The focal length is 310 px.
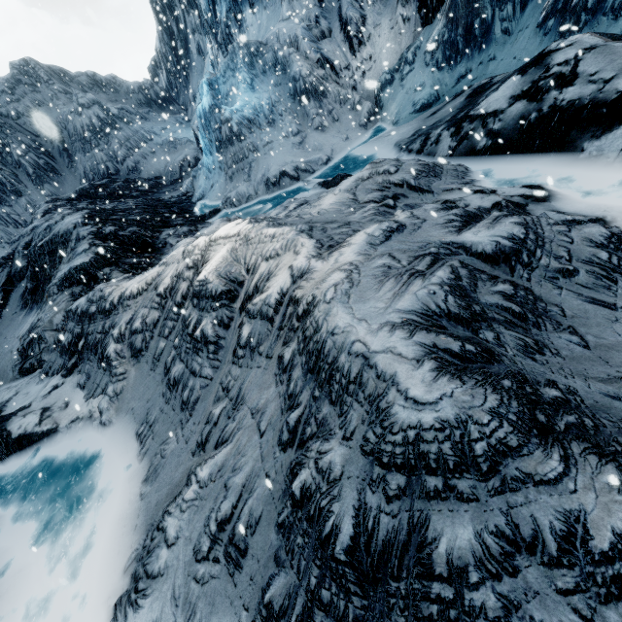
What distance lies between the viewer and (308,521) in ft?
7.66

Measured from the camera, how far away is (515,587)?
1610 millimetres

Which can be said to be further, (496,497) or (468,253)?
(468,253)

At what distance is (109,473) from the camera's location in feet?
16.5

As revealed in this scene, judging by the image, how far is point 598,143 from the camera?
17.7 feet

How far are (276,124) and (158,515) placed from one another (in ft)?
45.5

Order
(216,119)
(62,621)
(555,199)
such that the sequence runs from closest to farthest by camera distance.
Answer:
(62,621)
(555,199)
(216,119)

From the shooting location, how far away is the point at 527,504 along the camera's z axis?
1688 mm

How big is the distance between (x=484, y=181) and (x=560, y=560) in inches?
262

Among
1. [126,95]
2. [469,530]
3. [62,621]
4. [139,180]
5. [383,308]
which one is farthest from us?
[126,95]

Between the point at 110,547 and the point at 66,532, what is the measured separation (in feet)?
4.35

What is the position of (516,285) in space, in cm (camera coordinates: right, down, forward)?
(200, -25, 303)

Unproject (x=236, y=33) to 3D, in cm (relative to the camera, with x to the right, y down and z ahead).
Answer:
(-461, -1719, 1927)

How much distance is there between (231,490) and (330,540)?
1.42 meters

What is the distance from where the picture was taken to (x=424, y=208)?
4.42 metres

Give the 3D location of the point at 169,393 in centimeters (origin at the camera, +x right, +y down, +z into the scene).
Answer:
(-227, 132, 500)

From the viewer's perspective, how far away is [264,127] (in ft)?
42.9

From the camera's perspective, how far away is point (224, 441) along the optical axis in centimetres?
362

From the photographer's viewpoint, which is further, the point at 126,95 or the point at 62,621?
the point at 126,95

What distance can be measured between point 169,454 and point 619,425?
471cm

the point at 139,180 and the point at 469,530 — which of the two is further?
the point at 139,180

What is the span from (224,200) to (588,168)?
11341mm

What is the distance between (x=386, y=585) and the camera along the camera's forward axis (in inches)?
75.1
